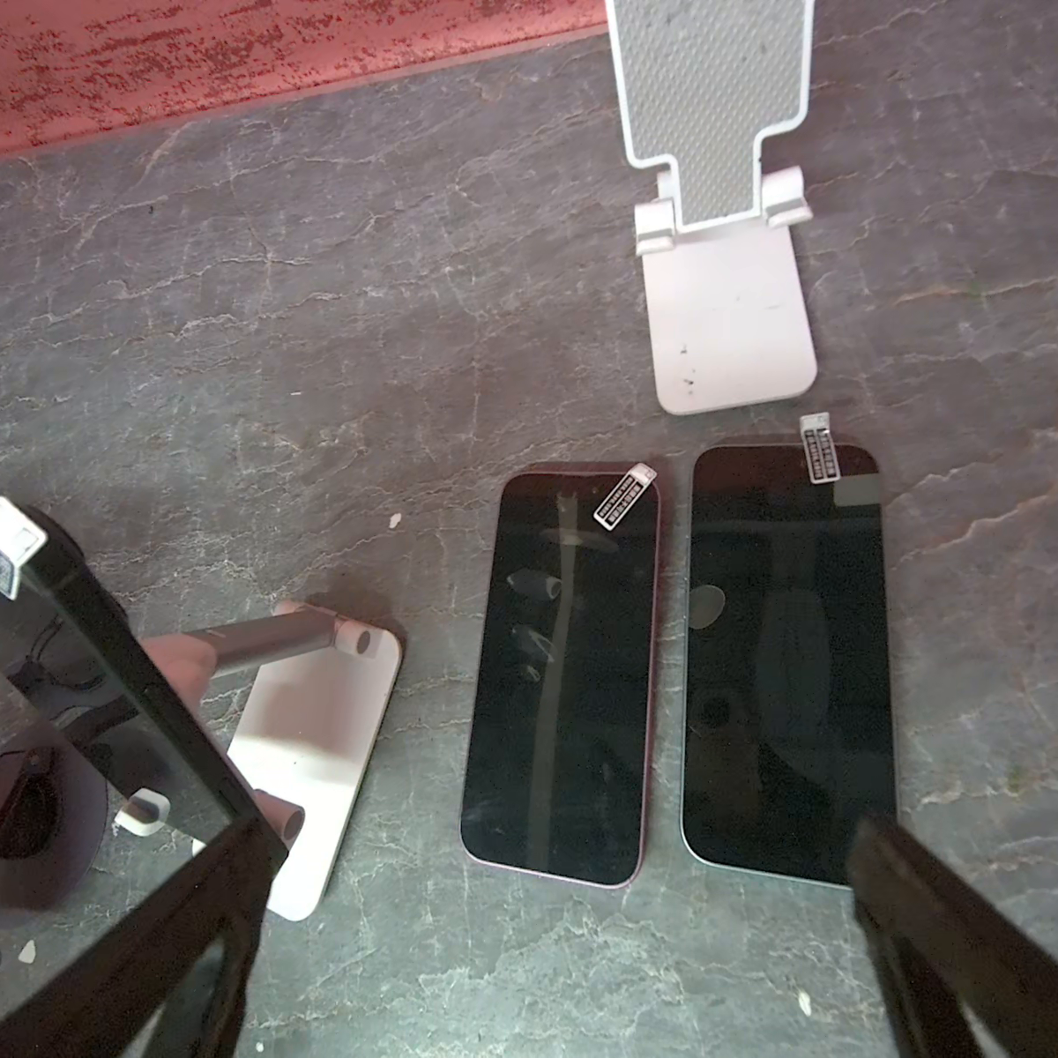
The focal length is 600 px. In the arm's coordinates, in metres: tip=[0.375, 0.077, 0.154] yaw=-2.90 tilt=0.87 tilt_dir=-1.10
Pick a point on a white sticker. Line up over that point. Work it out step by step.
White sticker: at (5, 538)
Spot straight below the gripper: (649, 810)
Offset right in the picture ≈ -0.094 m
Offset up in the picture ≈ 0.048 m
Picture right, in the arm's axes = (cos(yaw), sin(yaw)) = (cos(-2.90), sin(-2.90)) = (-0.971, -0.239)
Picture up, in the arm's axes = (-sin(yaw), cos(yaw)) = (0.239, -0.971)
Move = offset right * picture right + offset up * picture up = -0.094 * (-0.971, -0.239) + 0.048 * (0.239, -0.971) = (0.103, -0.024) m
Goal = tip + move = (0.375, 0.077) + (0.103, -0.024) = (0.478, 0.053) m
Distance to move = sqrt(0.103^2 + (-0.024)^2) = 0.106 m
Lined up to begin with (within 0.02 m)? 0.106 >= 0.02, so no
